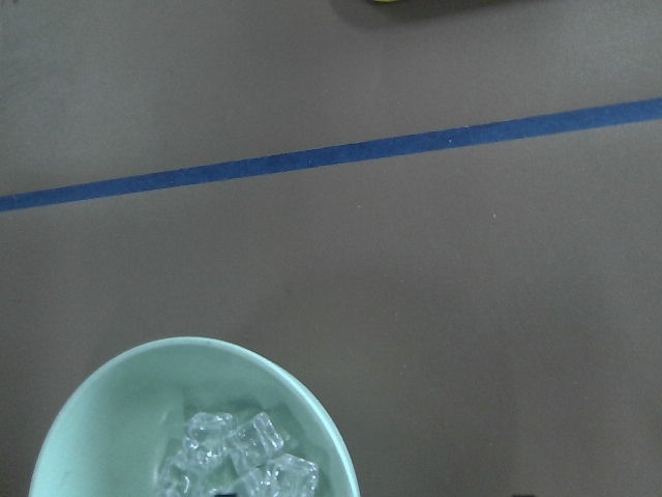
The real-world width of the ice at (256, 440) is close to 2.6 centimetres.
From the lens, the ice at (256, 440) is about 22.6 centimetres away.
